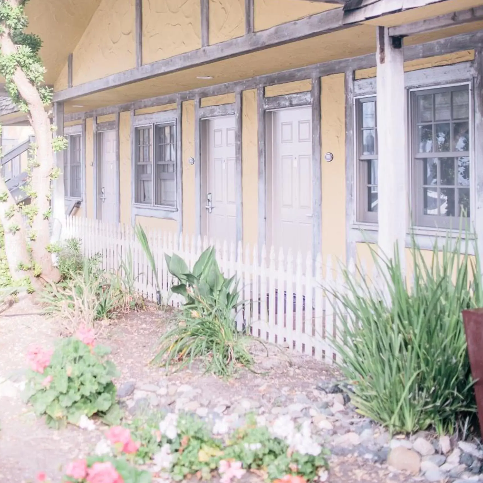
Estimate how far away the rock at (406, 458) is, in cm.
400.0
